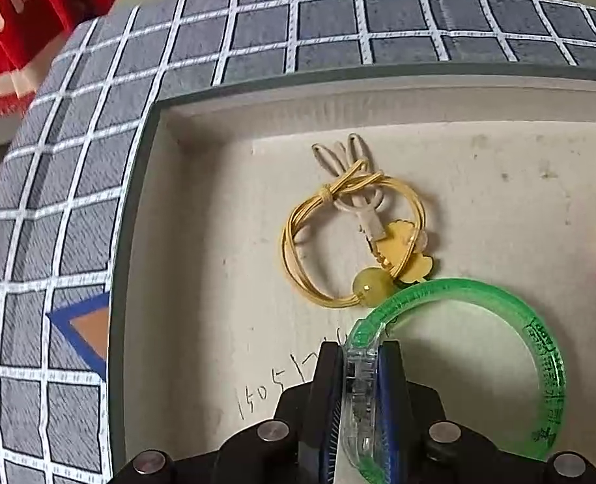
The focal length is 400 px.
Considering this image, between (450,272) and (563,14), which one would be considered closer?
(450,272)

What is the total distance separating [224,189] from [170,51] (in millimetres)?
121

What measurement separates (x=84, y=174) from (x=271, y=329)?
0.14 m

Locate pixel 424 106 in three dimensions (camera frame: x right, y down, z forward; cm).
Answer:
(5.1, -5.6, 15.3)

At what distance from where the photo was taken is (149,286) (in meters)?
0.14

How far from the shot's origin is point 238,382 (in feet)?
0.43

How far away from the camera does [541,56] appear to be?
17.6cm

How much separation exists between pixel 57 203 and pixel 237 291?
4.83 inches

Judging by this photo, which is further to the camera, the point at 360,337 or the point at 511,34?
the point at 511,34

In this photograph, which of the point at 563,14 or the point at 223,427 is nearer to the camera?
the point at 223,427

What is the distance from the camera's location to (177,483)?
2.79 inches

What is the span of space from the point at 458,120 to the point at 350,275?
0.08m

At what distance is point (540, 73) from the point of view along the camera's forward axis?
0.432 feet

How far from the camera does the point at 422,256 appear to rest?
5.18 inches

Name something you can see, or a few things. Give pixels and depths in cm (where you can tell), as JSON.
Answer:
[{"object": "green bangle", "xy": [550, 372]}, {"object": "white tray", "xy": [202, 261], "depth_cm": 15.3}]

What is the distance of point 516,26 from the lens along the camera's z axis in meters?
0.19

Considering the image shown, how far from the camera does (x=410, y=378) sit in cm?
12.3

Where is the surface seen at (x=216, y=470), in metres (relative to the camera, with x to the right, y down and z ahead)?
(-0.017, 0.044, 0.068)
